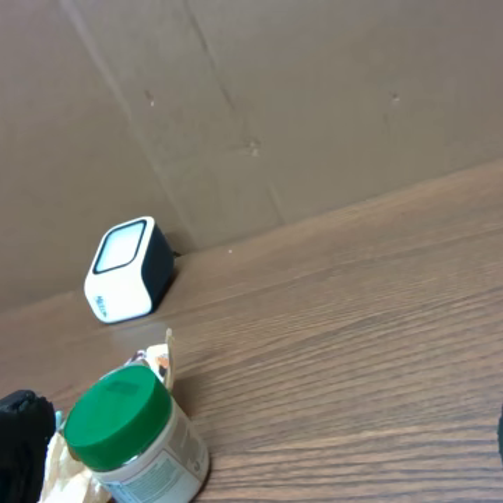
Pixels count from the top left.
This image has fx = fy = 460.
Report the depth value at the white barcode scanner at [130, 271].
Around 56.0 cm.
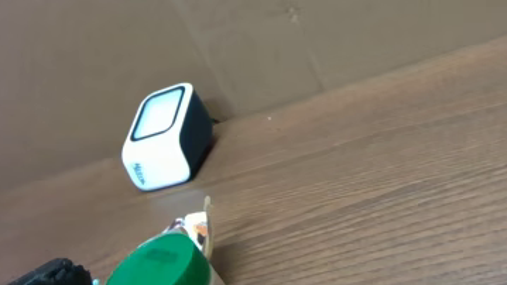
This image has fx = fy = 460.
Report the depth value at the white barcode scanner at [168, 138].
Around 56.1 cm.
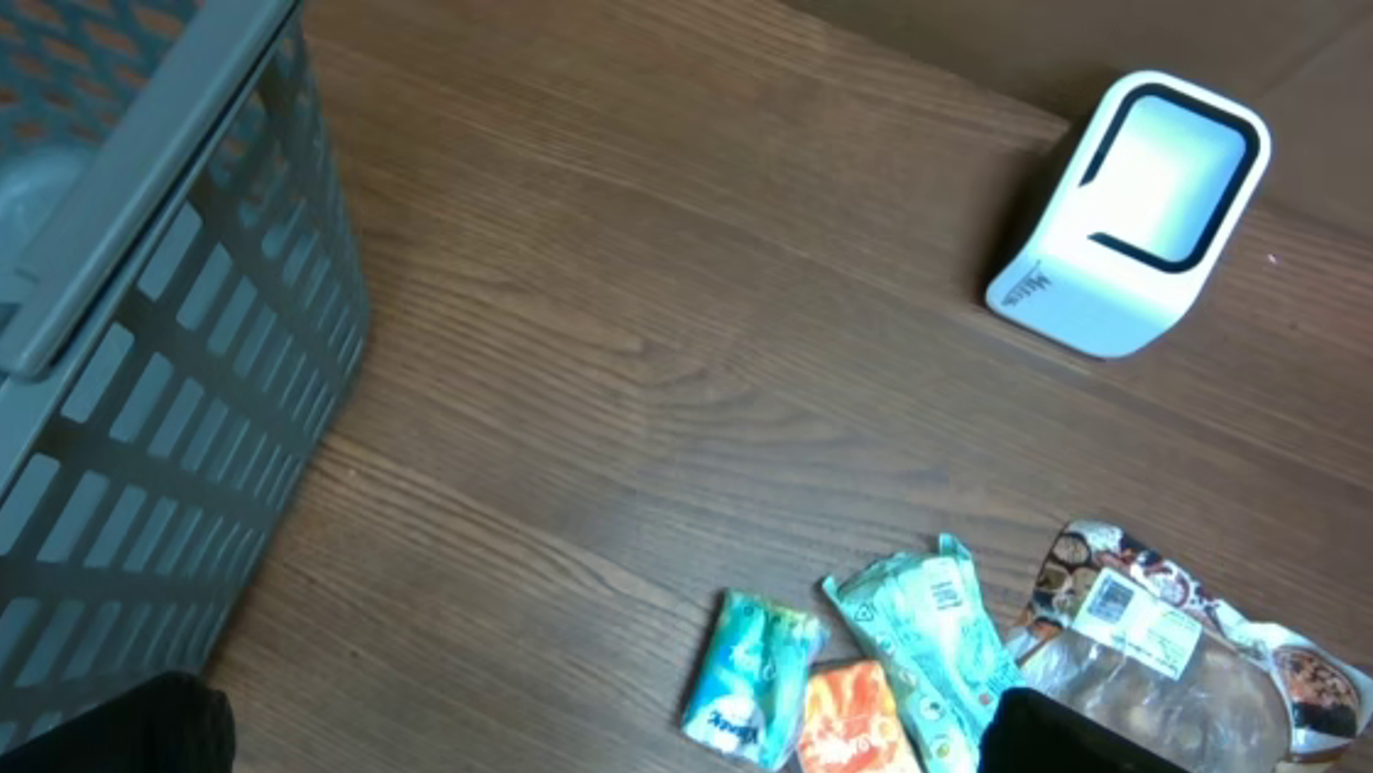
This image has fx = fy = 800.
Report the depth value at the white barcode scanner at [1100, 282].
Around 41.1 cm.
